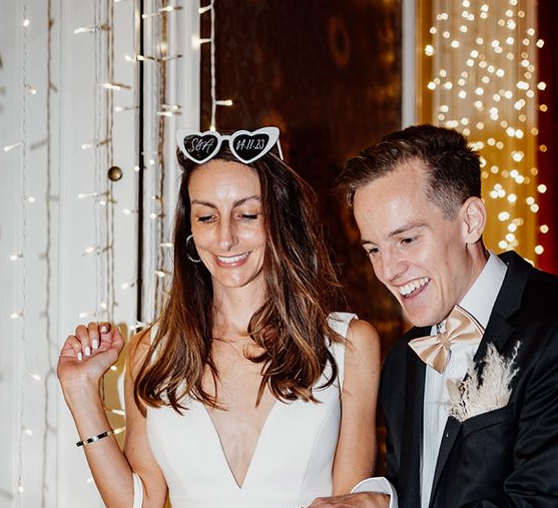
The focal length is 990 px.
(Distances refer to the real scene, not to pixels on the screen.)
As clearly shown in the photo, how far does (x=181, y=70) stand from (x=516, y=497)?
175cm

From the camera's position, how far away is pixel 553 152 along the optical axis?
5.23 m

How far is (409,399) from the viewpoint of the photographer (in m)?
2.28

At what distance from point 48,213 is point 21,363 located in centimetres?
44

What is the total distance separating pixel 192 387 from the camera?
2701 millimetres

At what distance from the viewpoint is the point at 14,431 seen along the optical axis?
113 inches

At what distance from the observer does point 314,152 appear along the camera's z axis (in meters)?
3.93

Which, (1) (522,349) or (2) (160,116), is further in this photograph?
(2) (160,116)

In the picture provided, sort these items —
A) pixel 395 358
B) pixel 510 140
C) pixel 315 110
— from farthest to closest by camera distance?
1. pixel 510 140
2. pixel 315 110
3. pixel 395 358

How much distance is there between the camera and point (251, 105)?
3.51 metres

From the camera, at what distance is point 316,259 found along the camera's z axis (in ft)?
9.03

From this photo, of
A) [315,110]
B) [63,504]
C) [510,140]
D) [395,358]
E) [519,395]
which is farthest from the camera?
[510,140]

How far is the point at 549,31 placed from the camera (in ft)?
17.1

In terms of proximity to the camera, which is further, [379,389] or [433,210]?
[379,389]

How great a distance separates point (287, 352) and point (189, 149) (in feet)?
2.02

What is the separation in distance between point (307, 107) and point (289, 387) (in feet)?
5.06

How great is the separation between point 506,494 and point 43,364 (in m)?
1.49

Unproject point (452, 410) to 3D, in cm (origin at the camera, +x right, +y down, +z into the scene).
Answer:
(36, 32, 206)

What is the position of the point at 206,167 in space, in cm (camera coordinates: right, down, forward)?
(-20, -23, 269)

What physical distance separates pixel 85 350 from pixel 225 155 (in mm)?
636

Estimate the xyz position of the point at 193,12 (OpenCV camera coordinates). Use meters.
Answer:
(-0.27, -0.76, 3.11)

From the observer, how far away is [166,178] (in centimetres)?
306
